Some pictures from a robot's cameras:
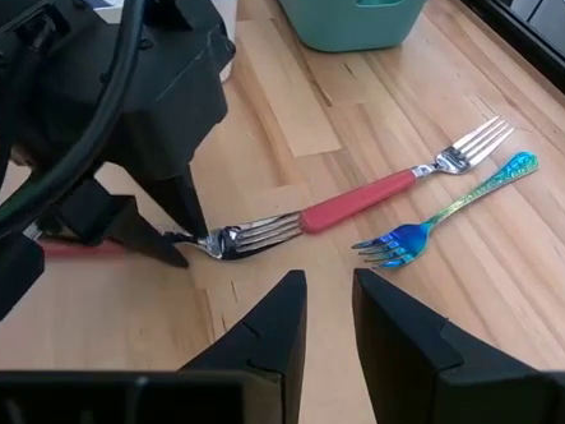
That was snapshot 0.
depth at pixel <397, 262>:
26.7 cm.
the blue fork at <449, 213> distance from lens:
29.8 cm.
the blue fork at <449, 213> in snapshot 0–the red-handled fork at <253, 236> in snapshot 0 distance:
14.4 cm.
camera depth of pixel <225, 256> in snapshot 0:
26.5 cm.
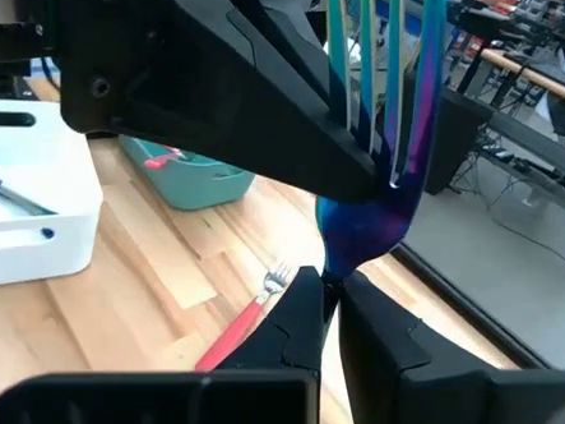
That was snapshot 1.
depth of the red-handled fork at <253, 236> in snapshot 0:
27.6 cm.
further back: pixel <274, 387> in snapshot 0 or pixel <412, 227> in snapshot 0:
Pixel <412, 227> in snapshot 0.
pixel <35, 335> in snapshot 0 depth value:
23.0 cm.
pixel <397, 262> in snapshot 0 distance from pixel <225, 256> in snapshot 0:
11.1 cm.
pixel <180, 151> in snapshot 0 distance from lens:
15.8 cm.
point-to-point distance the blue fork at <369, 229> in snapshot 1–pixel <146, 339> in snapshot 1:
32.1 cm.
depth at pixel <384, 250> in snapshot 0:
27.3 cm.
